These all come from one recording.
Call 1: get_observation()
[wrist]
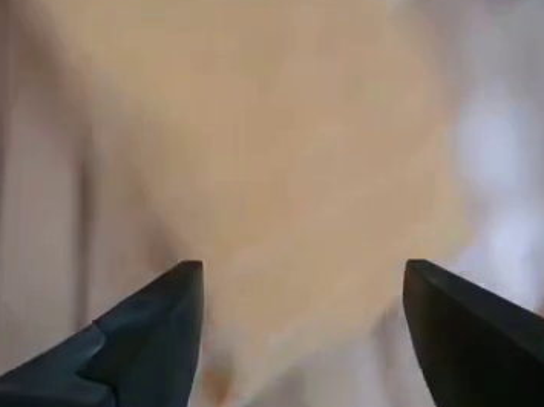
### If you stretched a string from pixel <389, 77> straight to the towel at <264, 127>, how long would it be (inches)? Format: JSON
{"answer_in": 4.6}

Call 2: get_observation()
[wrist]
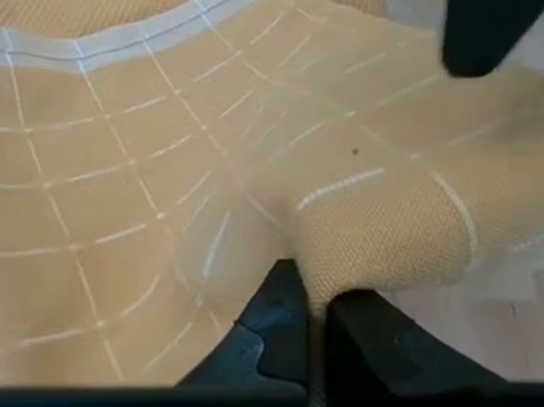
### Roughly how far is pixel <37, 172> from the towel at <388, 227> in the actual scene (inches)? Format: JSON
{"answer_in": 6.7}

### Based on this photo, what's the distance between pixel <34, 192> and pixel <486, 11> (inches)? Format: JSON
{"answer_in": 7.3}

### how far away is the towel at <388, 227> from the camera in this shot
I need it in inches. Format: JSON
{"answer_in": 3.7}

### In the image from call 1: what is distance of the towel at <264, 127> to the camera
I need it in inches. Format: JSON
{"answer_in": 9.8}

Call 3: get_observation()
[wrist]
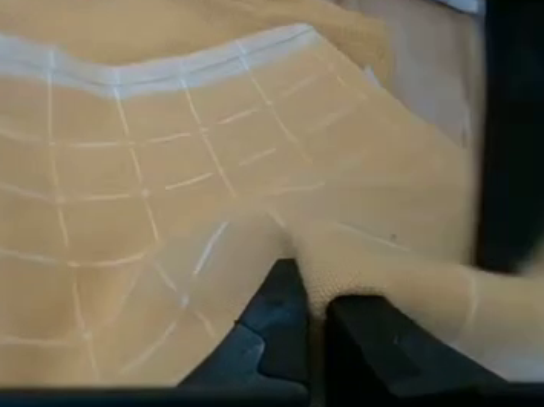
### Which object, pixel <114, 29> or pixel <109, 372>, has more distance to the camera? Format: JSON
{"answer": "pixel <114, 29>"}

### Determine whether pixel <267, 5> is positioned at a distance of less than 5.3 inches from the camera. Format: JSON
{"answer": false}

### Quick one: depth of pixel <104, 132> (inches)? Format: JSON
{"answer_in": 9.6}

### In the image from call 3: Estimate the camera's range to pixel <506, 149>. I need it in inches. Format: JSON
{"answer_in": 4.5}

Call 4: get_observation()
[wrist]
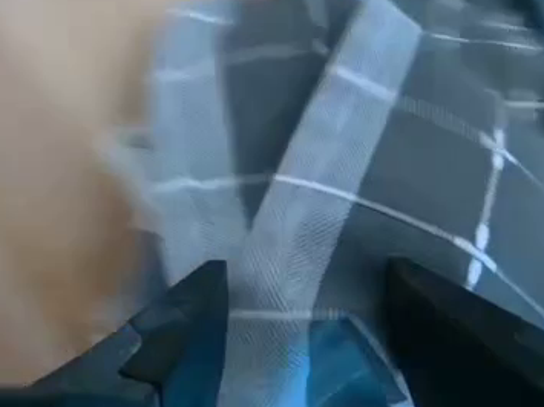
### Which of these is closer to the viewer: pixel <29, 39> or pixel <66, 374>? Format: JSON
{"answer": "pixel <66, 374>"}

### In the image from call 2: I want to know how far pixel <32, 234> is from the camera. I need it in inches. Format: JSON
{"answer_in": 7.8}

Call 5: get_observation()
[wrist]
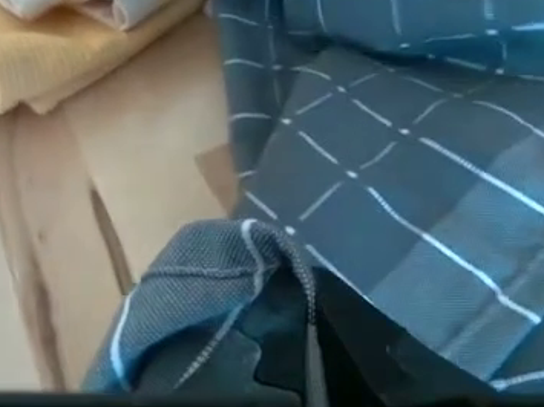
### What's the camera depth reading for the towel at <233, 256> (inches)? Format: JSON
{"answer_in": 4.2}

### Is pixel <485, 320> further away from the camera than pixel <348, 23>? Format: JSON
{"answer": false}

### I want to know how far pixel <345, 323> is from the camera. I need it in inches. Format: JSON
{"answer_in": 2.9}

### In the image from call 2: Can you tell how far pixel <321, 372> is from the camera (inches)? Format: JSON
{"answer_in": 3.5}

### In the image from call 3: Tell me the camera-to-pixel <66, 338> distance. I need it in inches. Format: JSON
{"answer_in": 7.7}

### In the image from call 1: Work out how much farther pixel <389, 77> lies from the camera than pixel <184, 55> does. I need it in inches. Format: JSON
{"answer_in": 3.6}

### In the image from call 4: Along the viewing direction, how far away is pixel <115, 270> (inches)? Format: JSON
{"answer_in": 6.1}

